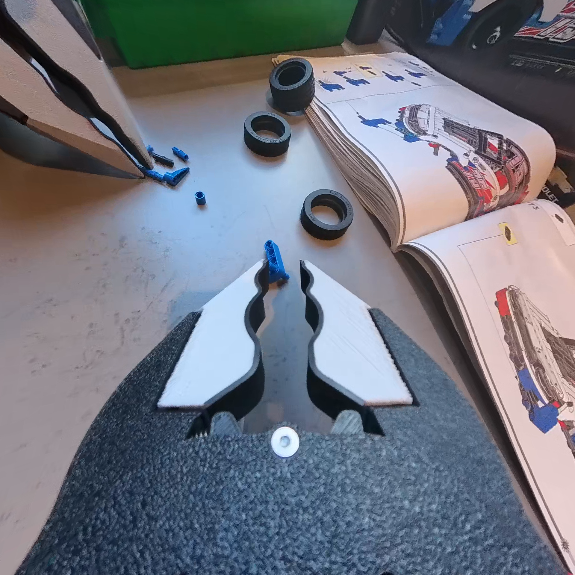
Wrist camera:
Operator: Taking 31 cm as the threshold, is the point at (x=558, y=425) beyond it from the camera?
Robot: No
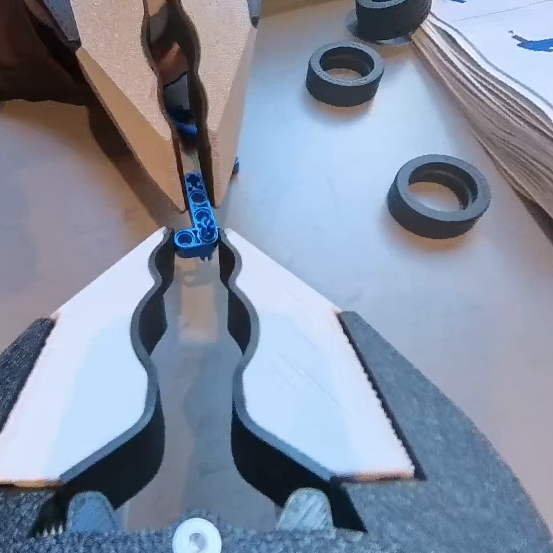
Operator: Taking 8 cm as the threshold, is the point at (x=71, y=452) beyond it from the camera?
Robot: No
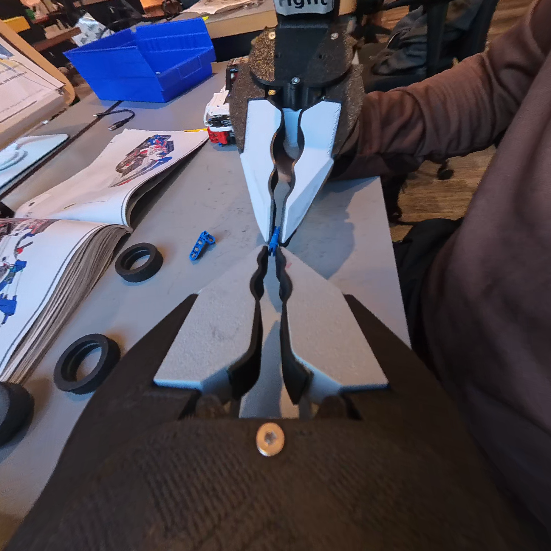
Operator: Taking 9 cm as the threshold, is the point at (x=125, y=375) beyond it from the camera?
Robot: No
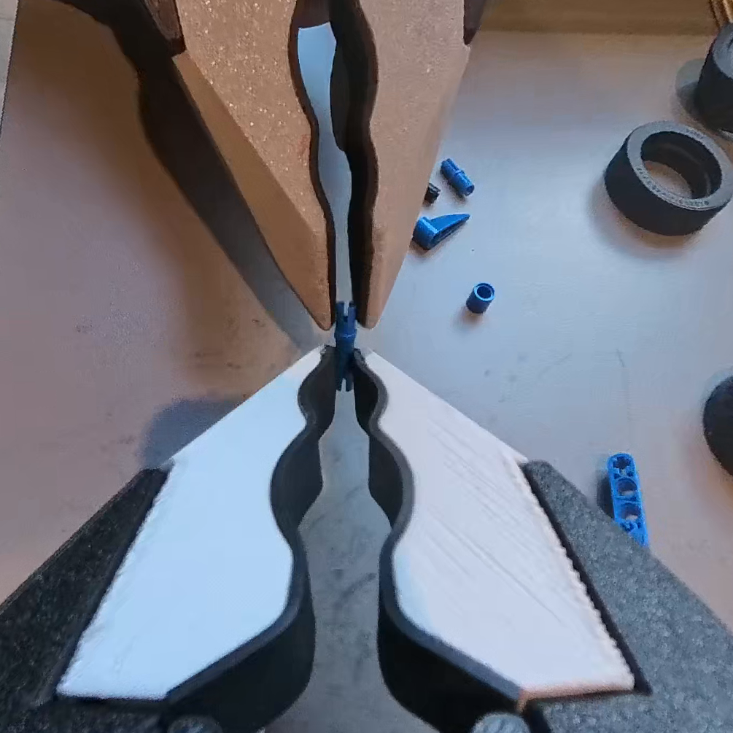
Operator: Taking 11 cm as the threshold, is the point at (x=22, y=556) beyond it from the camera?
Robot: Yes
